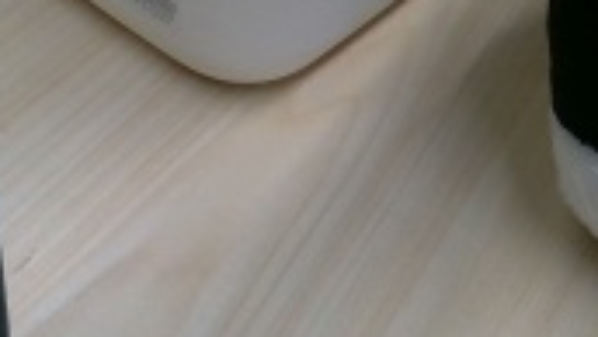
farther from camera (the spot at pixel (429, 158) vs the spot at pixel (571, 175)) = The spot at pixel (429, 158)
measured depth of the spot at pixel (269, 175) = 9.0 inches
the spot at pixel (224, 265) z-depth = 8.2 inches
the spot at pixel (429, 158) to the spot at pixel (269, 175) dist = 2.0 inches
the spot at pixel (210, 165) z-depth = 9.0 inches
the spot at pixel (22, 154) depth value = 8.8 inches
camera-to-spot at pixel (43, 151) distance = 8.9 inches
